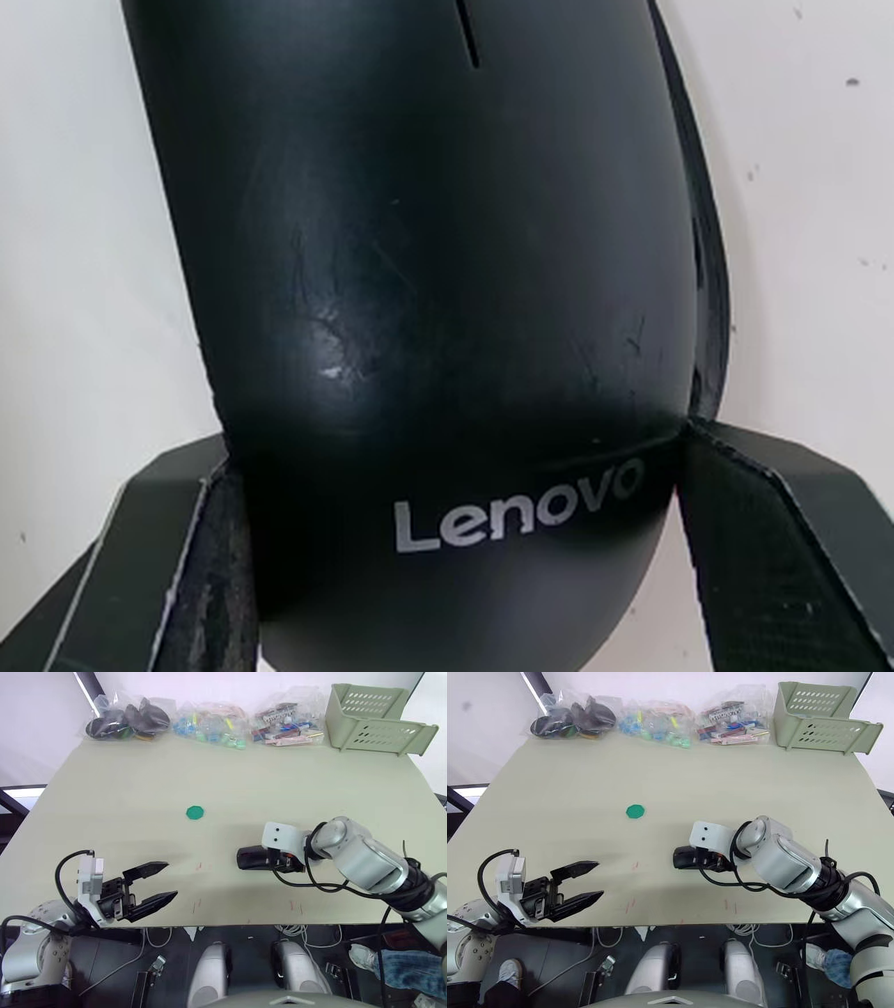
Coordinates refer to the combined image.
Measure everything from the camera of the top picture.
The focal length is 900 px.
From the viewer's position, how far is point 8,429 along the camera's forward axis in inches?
4.08

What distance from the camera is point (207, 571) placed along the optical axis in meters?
0.070

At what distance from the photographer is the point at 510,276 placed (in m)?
0.084

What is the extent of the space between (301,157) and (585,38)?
3.2 cm

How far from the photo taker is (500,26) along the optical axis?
0.087 meters

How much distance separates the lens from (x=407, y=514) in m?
0.081

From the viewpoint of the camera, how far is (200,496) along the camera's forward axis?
73 millimetres

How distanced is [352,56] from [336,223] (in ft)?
0.052

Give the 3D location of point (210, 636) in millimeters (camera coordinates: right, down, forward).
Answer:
(-19, 24, 68)

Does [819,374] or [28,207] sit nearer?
[28,207]

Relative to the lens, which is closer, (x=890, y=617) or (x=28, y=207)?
(x=890, y=617)

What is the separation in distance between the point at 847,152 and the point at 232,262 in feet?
0.304

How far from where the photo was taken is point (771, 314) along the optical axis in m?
0.127

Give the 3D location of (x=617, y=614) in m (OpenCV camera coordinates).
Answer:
(0.018, 0.030, 0.095)

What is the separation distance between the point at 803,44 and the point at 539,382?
0.254ft

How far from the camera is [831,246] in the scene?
0.130 m

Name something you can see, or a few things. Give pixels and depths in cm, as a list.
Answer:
- glossy black oval mouse (427, 242): 8.2 cm
